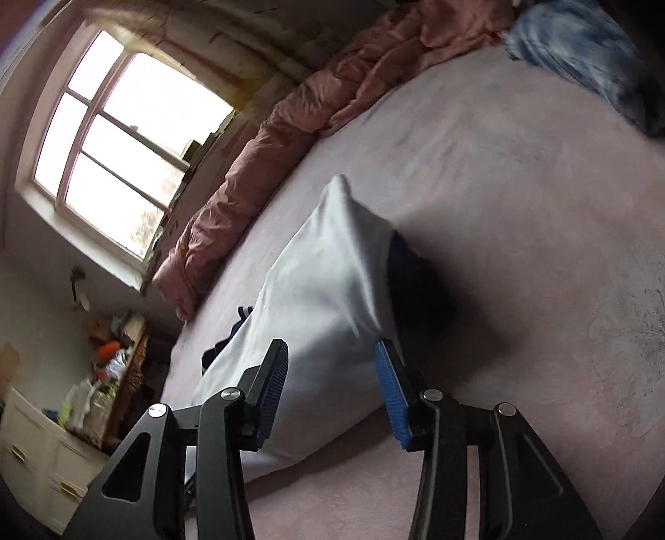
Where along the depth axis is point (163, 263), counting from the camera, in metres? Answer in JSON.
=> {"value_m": 0.906}
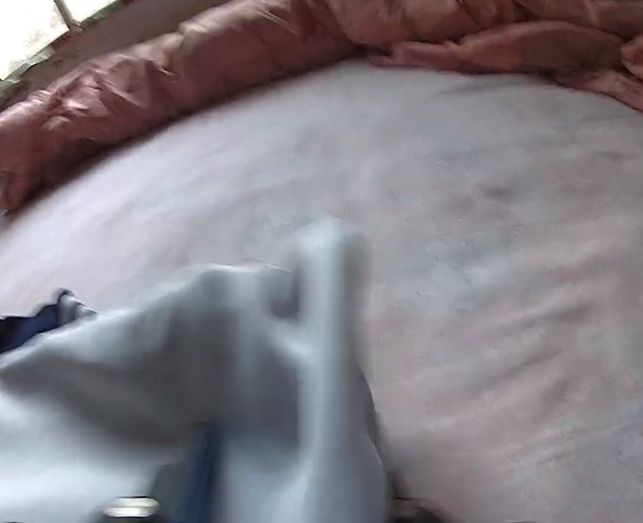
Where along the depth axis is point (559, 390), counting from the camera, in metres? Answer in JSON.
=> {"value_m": 0.141}
